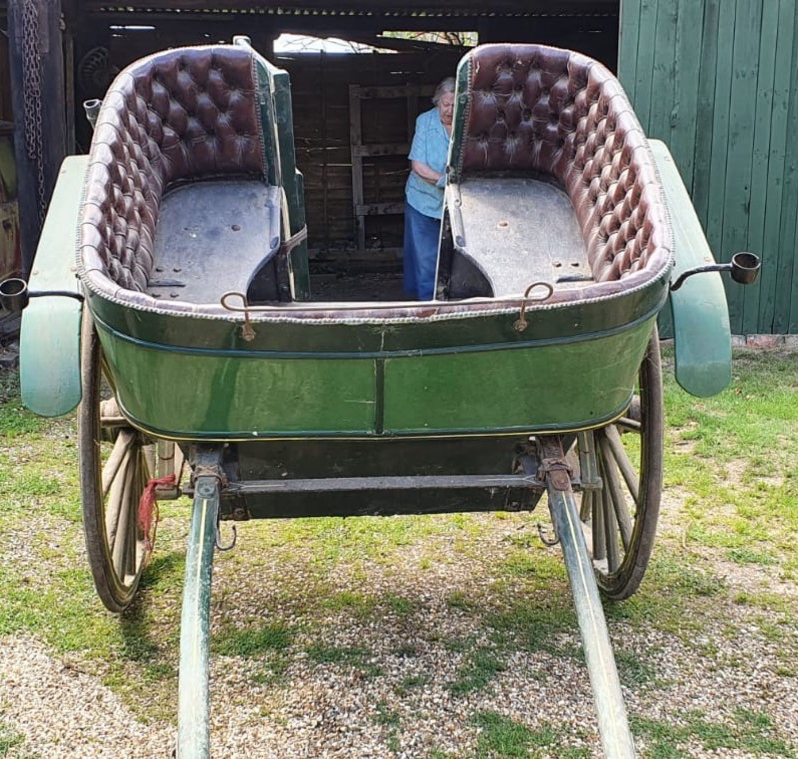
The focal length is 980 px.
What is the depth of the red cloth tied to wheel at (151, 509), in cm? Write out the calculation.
Opposite edges: (173, 474), (145, 551)
Real size ≈ 22.1 cm
Apparent size = √((173 - 145)² + (551 - 474)²) = 82 px
Distance = focal length · real size / apparent size = 980 · 22.1 / 82 = 264.1 cm
